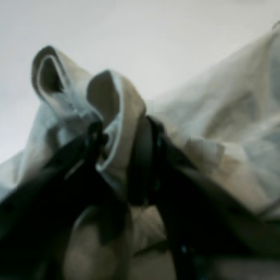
The depth of the point at (12,14) is 0.263 meters.
distance from the point at (215,12) to the point at (149,92) is roughly 0.128 meters
From the camera's viewpoint, the closer of the point at (215,12) and the point at (228,209) is the point at (228,209).
The camera sees the point at (149,92) at a depth of 0.217 meters.
The distance from the camera to the point at (71,14) is 0.259 meters.
The camera is separated from the point at (162,46) by 0.236 meters.
Going straight from the point at (12,14) to the point at (162,46) covers 0.204 meters.
